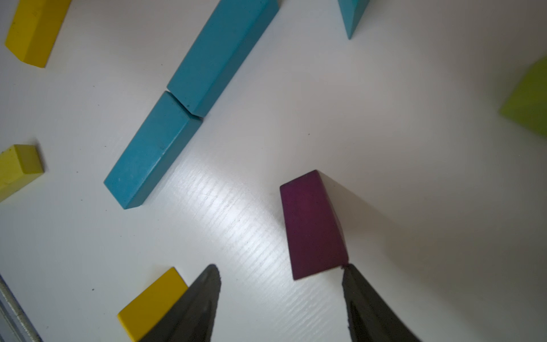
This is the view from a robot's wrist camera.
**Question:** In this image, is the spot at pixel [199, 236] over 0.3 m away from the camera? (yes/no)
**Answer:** no

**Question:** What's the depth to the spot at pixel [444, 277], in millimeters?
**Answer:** about 117 mm

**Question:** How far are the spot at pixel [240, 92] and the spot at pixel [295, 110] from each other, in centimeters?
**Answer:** about 4.2 cm

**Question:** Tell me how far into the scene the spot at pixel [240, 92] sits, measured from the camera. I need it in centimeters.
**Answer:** about 13.9 cm

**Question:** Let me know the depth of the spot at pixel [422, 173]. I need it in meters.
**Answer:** about 0.116 m

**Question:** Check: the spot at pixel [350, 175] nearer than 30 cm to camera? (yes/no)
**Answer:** yes

